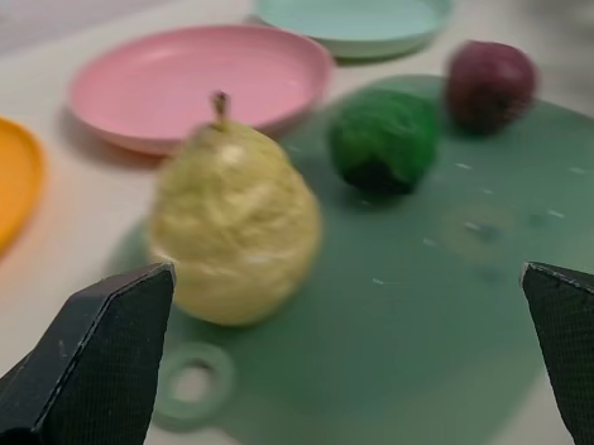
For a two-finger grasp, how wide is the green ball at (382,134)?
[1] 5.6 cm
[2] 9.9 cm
1

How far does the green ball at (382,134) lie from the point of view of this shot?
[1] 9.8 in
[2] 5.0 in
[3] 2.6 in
1

